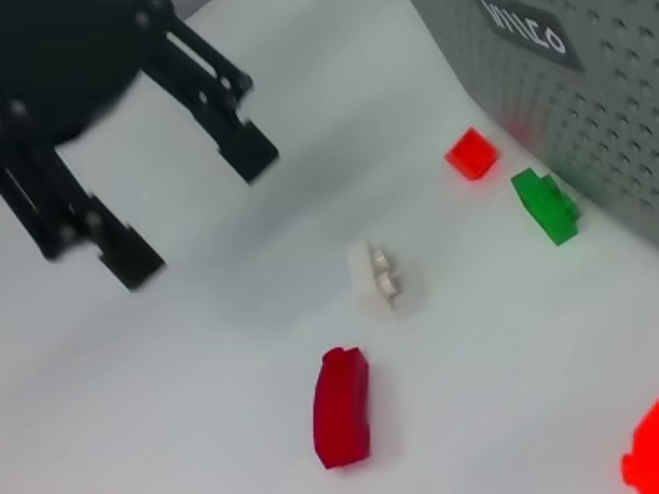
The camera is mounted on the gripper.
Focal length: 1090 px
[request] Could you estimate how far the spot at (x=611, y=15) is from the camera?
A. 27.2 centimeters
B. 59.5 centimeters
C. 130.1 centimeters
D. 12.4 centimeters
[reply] A. 27.2 centimeters
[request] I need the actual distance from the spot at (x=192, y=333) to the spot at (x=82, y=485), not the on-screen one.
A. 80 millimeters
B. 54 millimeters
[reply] A. 80 millimeters
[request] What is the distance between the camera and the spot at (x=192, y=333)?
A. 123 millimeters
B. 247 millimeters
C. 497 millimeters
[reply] C. 497 millimeters
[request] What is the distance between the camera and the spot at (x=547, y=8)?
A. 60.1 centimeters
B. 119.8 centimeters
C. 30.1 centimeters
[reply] C. 30.1 centimeters
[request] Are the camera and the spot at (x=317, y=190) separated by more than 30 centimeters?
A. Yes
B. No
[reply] A. Yes
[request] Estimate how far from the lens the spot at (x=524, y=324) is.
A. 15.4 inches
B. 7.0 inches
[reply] A. 15.4 inches
